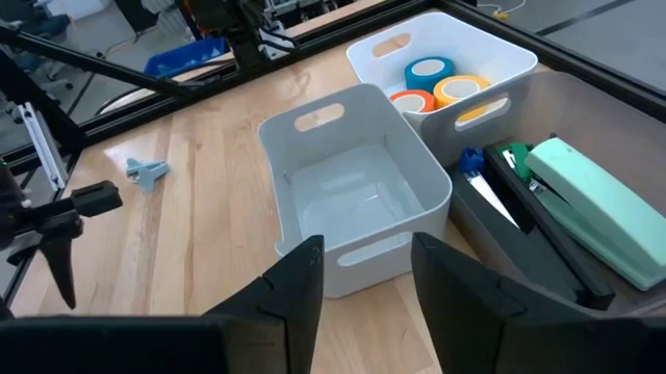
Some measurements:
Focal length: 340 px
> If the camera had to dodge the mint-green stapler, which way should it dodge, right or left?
Left
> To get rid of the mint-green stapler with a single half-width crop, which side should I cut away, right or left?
Right
